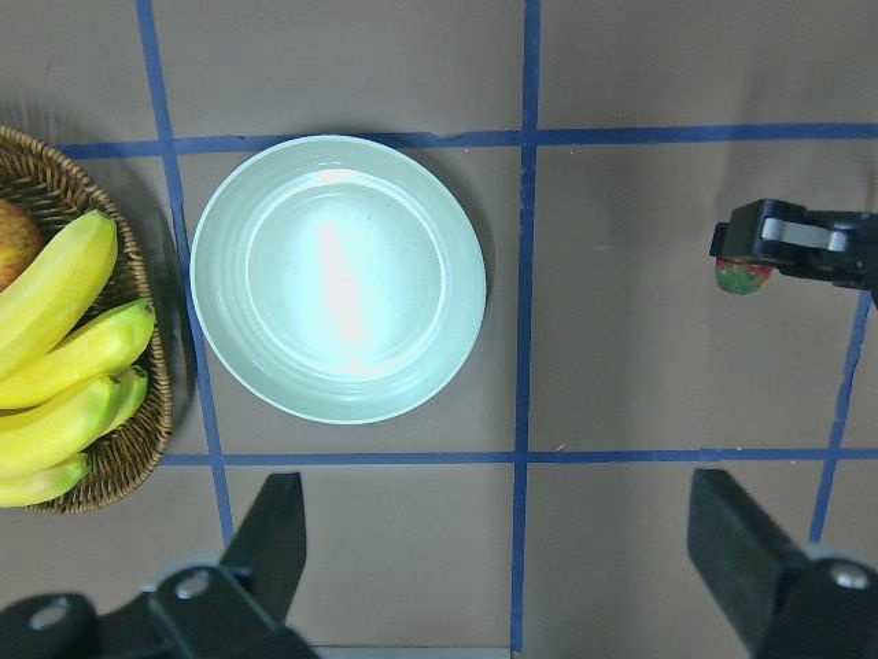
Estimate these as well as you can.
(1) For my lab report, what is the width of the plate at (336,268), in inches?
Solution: 7.7 in
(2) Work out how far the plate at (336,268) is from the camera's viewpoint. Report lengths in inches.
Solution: 17.3 in
